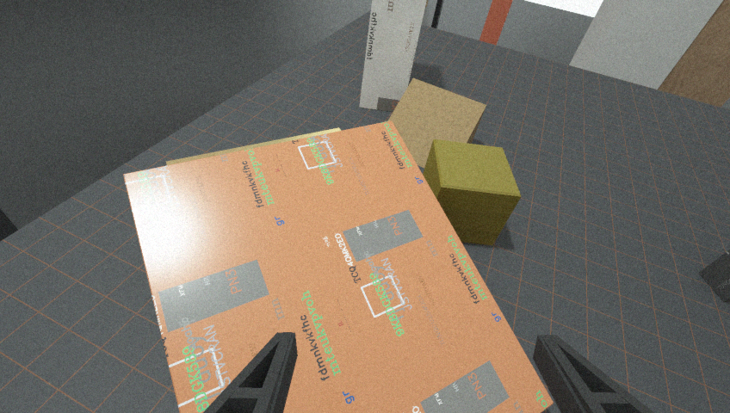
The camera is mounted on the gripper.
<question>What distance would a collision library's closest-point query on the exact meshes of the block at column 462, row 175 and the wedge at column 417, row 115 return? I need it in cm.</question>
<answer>2.3</answer>
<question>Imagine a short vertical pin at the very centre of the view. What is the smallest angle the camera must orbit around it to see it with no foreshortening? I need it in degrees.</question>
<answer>45</answer>
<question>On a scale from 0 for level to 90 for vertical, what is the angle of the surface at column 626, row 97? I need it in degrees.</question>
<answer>0</answer>
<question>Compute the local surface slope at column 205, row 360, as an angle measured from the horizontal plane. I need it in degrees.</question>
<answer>18</answer>
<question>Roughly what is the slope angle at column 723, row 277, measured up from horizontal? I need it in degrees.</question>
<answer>90</answer>
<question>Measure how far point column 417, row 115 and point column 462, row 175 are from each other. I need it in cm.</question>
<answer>13.8</answer>
